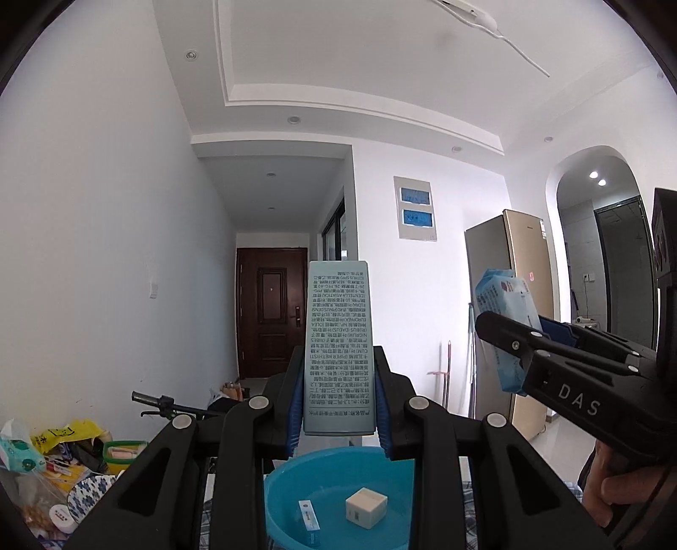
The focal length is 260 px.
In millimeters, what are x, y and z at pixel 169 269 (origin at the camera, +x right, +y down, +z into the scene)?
(-1091, -105, 1425)

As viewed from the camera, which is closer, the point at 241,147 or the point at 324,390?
the point at 324,390

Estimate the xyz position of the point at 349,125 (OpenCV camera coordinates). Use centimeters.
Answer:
(8.3, -117.7, 165.0)

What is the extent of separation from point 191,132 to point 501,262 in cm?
245.0

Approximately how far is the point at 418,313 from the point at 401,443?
1.802m

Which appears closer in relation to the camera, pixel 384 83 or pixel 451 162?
pixel 384 83

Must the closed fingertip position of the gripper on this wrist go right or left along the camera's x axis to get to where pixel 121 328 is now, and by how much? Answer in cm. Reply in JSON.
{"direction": "left", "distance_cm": 94.8}

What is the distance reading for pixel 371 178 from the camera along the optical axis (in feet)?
5.915

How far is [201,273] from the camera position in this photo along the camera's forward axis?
7.146 feet

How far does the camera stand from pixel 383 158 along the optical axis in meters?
1.843

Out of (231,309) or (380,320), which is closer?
(380,320)

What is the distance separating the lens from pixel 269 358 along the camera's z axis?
4.100 metres

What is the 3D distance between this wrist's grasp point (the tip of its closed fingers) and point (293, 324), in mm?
4229

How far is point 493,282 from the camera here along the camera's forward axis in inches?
5.63

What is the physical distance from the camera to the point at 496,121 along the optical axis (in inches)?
63.15

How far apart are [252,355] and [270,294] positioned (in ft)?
3.506

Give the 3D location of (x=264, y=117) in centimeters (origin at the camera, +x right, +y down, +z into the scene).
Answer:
(-51.7, -117.8, 149.7)

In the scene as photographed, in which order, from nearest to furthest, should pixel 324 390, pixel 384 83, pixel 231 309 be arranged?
pixel 324 390, pixel 384 83, pixel 231 309

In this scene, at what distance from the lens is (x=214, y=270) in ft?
8.882

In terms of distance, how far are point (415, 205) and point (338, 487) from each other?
1.852m

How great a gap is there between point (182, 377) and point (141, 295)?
0.796 m

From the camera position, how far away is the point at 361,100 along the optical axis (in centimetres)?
150.1

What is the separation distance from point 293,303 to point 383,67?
3.654 metres

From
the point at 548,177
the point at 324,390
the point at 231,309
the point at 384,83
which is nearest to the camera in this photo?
the point at 324,390

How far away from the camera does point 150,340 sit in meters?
1.119

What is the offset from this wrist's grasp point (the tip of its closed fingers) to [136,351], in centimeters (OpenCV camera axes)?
(-97.6, 28.5, 82.5)

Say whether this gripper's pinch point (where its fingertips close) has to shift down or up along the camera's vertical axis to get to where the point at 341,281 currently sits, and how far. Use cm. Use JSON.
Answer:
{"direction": "up", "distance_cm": 3.7}
